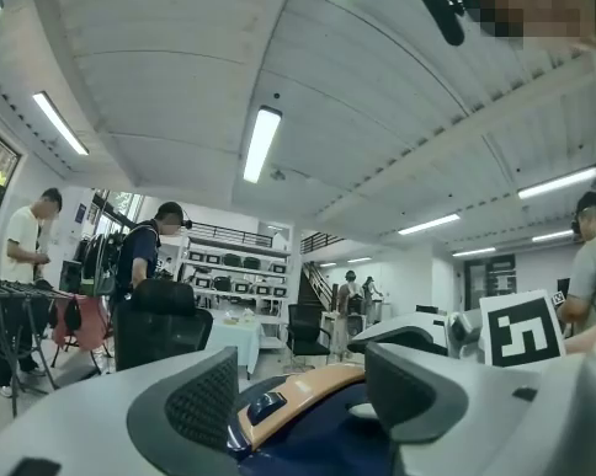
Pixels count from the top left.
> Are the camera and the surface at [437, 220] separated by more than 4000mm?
no
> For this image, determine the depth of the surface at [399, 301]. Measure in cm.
About 415.8cm.
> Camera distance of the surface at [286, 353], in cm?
The surface at [286, 353] sits about 274.1cm away.
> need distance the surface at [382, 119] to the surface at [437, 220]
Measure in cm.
Approximately 189.1cm.
